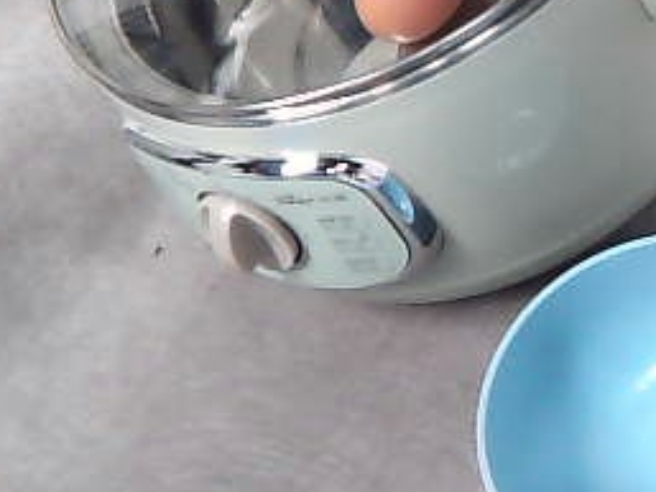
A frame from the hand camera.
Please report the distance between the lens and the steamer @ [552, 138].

14.0 inches.

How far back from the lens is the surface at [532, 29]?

12.9 inches.

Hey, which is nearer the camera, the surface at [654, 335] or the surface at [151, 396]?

The surface at [654, 335].

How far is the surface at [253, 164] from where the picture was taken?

14.3 inches.

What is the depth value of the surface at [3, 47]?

26.3 inches.

